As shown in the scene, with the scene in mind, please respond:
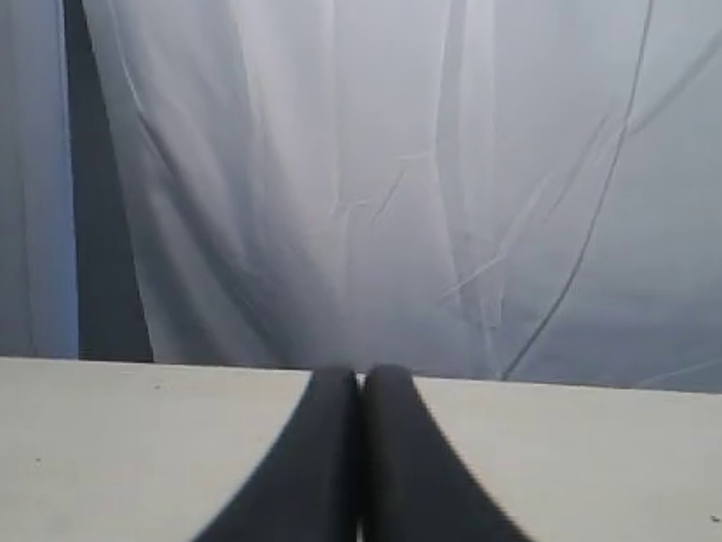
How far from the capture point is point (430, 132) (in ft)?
2.652

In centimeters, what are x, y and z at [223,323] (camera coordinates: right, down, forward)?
(-15.6, 6.0, 97.8)

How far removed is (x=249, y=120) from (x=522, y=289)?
317mm

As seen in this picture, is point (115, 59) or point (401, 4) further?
point (115, 59)

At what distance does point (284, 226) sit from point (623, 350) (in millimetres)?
359

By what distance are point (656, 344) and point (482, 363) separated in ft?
0.559

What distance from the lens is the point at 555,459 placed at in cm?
61.3

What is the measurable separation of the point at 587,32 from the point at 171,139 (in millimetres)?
425

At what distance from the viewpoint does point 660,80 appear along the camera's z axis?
773 mm

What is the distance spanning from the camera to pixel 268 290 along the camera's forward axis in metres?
0.913

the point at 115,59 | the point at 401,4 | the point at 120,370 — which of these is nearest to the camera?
the point at 120,370

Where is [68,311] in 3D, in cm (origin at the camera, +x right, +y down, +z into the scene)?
(-37.0, 5.1, 109.4)

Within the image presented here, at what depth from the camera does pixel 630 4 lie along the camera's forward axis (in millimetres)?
754

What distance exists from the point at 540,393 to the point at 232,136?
38.8 cm

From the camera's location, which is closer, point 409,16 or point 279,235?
point 409,16

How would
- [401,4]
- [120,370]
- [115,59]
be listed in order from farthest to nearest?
1. [115,59]
2. [401,4]
3. [120,370]

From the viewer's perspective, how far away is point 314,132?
827 millimetres

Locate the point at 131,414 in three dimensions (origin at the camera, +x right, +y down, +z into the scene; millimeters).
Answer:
(-170, 106, 648)

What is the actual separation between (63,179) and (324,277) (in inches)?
14.01

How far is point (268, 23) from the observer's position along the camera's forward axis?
800 mm

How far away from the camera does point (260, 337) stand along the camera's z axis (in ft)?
3.174

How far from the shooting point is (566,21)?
764 mm

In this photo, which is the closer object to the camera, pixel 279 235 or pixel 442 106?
pixel 442 106
